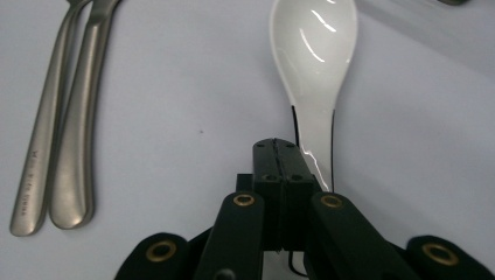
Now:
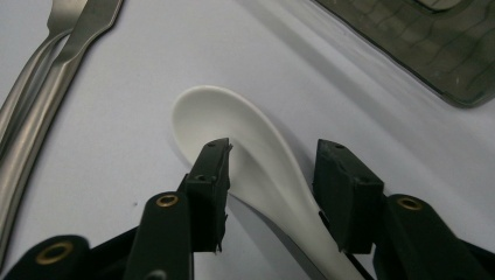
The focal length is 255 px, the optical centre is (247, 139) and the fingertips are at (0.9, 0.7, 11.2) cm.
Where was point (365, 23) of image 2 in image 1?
out of view
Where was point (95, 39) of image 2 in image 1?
[117, 2]
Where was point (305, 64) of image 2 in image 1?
out of view
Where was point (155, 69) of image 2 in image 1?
[185, 18]
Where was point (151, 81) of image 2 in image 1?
[184, 28]
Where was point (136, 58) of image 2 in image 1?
[163, 12]
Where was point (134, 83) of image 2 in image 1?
[169, 33]
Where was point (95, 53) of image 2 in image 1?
[120, 15]
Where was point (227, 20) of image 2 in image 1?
out of view
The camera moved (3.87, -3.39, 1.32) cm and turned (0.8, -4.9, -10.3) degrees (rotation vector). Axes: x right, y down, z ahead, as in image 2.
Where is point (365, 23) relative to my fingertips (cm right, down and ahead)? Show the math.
Match in image 1: out of view, so can't triangulate
Depth by eye ≈ 12.2 cm
Right of the camera = (x - centre x) · depth / focal length = (365 - 247) · 12.2 / 255 = 5.6 cm
Down from the camera = (y - centre y) · depth / focal length = (23 - 139) · 12.2 / 255 = -5.5 cm
Offset = (right, down, depth) - fingertips = (5.6, -5.5, 12.2) - (0.9, 0.7, 11.2) = (4.7, -6.2, 1.0) cm
Between the fingers? no
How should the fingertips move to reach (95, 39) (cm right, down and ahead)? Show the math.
Match in image 1: (117, 2)
Lens distortion: small
With the camera's turn undone = (117, 2) rotated by (-0.8, 4.9, 10.3) degrees = (169, -7)
Parallax in x = 169 - 95 = 74 px
Pixels from centre = 169 - 247 = -78 px
Depth = (focal length · move right - pixels from centre · move ahead) / parallax = (255 · 3.87 - (-78) · 1.32) / 74 = (986.85 - (-102.96)) / 74 = 1089.81 / 74 = 14.7 cm
Right of the camera ≈ -8.9 cm
Down from the camera ≈ -5.9 cm
Offset = (right, down, depth) - fingertips = (-8.9, -5.9, 14.7) - (0.9, 0.7, 11.2) = (-9.8, -6.6, 3.5) cm
Between the fingers? no
